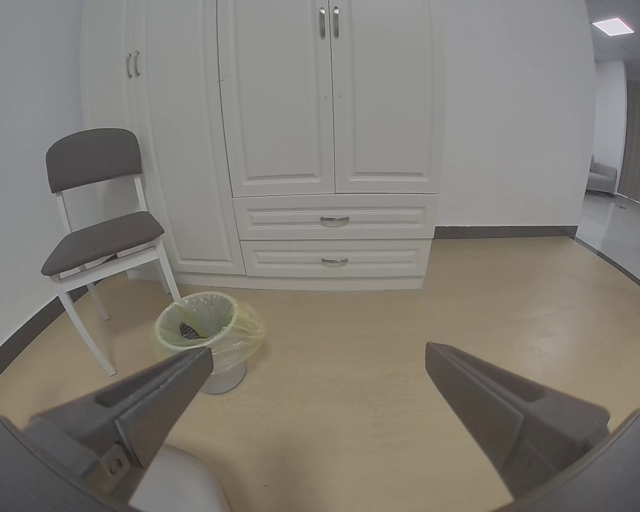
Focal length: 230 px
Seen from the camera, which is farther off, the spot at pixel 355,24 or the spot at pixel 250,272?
spot at pixel 250,272
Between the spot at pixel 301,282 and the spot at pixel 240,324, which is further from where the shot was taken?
spot at pixel 301,282
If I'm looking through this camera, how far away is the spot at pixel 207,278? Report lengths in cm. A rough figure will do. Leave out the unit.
107
